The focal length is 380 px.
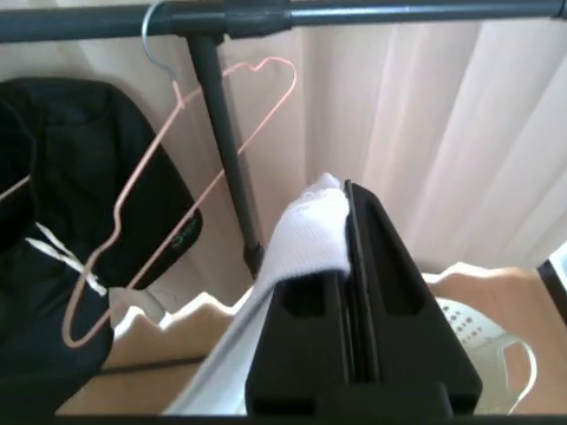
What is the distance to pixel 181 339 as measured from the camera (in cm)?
138.8

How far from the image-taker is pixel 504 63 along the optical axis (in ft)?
2.117

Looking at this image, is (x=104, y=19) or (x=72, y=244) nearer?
(x=104, y=19)

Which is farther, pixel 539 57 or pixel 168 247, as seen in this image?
pixel 168 247

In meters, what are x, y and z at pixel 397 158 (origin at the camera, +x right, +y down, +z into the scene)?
(0.255, -0.120, 0.844)

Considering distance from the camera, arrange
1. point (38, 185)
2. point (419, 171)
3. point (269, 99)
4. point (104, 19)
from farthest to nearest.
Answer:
point (419, 171) > point (269, 99) > point (38, 185) > point (104, 19)

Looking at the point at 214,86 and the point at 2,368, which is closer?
the point at 214,86

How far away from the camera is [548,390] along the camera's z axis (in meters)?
1.206

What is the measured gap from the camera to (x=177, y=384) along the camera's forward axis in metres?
1.290

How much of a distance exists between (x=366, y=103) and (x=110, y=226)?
0.488m

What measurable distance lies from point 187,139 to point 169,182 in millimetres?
138

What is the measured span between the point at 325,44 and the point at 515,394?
0.910 m

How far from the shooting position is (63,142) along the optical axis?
505 mm

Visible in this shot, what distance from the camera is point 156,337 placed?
54.99 inches

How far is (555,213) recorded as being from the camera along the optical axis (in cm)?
109.7

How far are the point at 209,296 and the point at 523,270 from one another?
1220 mm

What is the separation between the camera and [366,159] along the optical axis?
830 millimetres

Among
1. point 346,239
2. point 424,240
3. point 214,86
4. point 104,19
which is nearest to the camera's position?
point 346,239

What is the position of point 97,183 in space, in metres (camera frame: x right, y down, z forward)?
(-0.267, -0.042, 0.571)

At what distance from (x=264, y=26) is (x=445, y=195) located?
0.807 meters

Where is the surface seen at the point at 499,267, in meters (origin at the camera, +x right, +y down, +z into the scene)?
(0.810, 0.207, 1.391)

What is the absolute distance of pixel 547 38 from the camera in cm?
60.7

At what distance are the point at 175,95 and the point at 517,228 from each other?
106.7cm
